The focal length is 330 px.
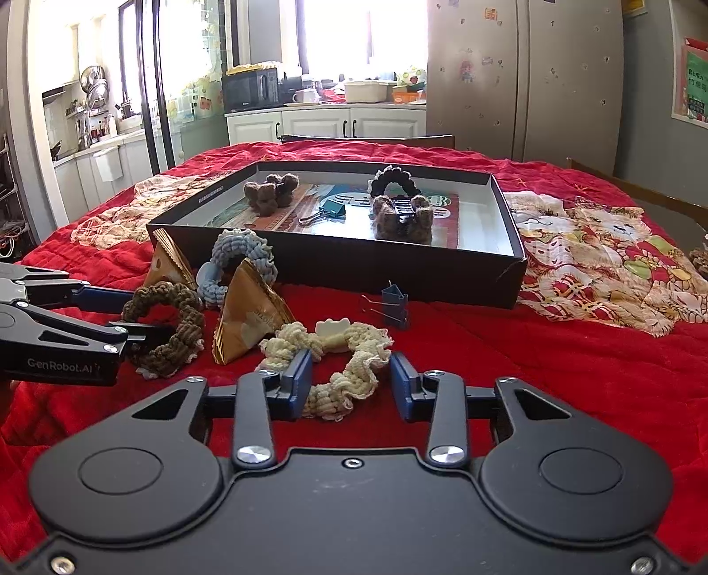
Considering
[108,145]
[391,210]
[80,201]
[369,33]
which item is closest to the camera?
[391,210]

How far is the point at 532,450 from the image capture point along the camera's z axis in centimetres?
5.2

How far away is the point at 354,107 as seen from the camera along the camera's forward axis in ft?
5.59

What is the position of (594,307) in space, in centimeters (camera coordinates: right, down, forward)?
(18.4, 2.2, 20.0)

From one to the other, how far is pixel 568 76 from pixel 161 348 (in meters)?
1.57

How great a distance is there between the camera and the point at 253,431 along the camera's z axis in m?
0.06

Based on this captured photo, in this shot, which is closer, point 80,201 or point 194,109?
point 194,109

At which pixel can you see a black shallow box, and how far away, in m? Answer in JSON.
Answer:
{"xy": [398, 274], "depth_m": 0.217}

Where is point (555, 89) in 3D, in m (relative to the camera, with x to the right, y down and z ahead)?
(0.854, -0.796, 1.021)

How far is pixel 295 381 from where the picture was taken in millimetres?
101

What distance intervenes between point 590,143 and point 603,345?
141.3cm

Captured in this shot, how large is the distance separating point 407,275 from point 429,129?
1314 mm

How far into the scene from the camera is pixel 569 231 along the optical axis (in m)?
0.31

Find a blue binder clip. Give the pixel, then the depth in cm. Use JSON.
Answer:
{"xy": [394, 305], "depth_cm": 19.7}

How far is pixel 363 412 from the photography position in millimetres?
143

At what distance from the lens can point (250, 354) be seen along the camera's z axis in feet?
0.60

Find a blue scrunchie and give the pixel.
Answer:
[234, 256]

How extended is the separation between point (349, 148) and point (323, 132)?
1375 millimetres

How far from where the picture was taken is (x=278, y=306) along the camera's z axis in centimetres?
18.6

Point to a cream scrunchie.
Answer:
[340,367]

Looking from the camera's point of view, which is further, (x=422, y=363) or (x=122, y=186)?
(x=122, y=186)

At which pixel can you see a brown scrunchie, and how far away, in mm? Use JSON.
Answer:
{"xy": [182, 329], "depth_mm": 176}
